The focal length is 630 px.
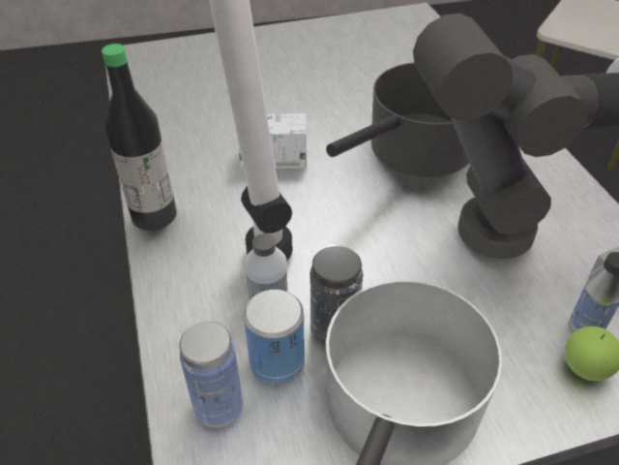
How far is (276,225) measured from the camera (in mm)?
909

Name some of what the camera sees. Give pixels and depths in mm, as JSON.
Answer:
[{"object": "pot", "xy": [405, 136], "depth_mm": 1064}, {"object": "jar", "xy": [211, 374], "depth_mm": 687}]

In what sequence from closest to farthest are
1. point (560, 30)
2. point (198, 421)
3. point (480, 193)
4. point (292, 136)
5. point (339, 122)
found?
point (198, 421), point (480, 193), point (292, 136), point (339, 122), point (560, 30)

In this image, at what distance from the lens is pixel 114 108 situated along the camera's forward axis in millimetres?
879

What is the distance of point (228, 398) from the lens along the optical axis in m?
0.735

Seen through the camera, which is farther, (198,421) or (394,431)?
(198,421)

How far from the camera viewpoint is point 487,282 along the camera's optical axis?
940mm

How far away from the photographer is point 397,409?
787 mm

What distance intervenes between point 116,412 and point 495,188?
49.52 inches

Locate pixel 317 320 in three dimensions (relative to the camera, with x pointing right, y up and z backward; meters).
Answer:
(0.011, -0.115, -0.825)

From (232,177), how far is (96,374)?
0.965 metres

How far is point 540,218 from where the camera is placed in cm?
93.3

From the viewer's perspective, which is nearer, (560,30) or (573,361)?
(573,361)

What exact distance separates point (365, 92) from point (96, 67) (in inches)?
82.12

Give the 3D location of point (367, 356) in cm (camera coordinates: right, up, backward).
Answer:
(7.7, -16.6, -84.4)

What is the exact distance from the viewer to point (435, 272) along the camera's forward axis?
0.954m

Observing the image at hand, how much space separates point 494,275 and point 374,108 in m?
0.362

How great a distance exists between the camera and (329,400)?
2.519 feet
